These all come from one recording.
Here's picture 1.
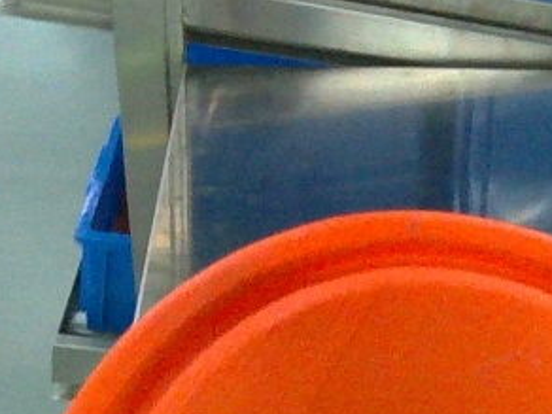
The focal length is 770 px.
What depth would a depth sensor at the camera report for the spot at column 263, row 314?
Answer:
8.4 cm
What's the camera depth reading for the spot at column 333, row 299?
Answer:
8.2 cm
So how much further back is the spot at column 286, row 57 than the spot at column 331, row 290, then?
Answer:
67.6 cm
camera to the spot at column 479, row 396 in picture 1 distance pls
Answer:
8.1 cm
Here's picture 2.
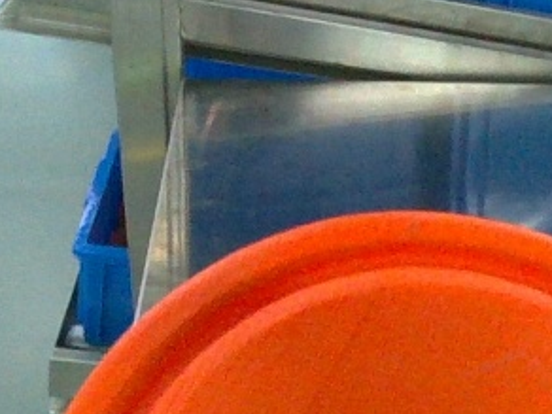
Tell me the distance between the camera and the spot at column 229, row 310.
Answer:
8.7 cm
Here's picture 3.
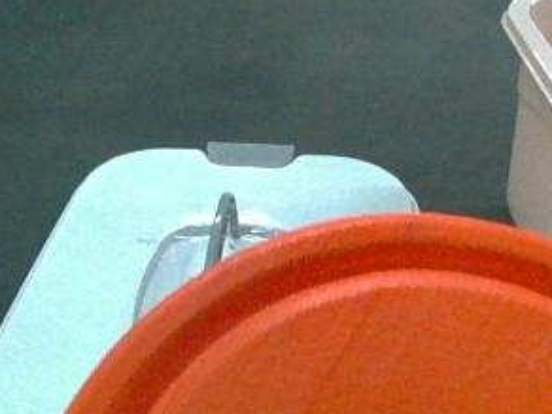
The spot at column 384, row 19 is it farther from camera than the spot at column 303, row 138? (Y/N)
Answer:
Y
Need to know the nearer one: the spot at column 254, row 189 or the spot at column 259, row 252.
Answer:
The spot at column 259, row 252
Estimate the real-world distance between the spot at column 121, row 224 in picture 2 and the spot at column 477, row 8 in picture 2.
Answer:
55.0 cm
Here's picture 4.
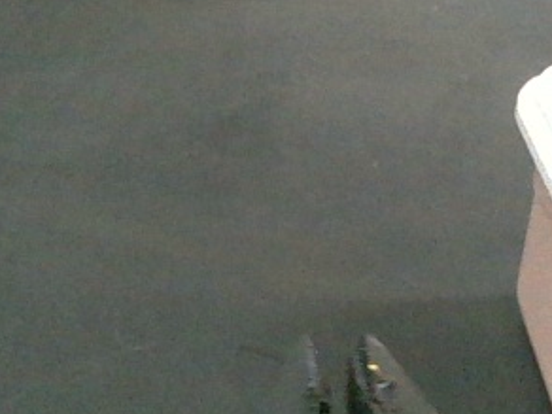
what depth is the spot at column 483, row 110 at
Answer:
75.0 cm
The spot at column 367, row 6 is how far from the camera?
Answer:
100.0 cm
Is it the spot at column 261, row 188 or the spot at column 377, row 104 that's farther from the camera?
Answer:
The spot at column 377, row 104
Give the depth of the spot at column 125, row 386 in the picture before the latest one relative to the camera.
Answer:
7.3 cm
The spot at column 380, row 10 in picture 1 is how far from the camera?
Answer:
74.5 cm
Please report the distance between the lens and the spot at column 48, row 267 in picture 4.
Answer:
51.7 cm
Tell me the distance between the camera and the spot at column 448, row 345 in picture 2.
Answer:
8.3 cm
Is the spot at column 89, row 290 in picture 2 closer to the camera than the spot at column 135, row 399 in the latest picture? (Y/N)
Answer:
N
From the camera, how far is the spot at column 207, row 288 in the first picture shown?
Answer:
8.7 cm
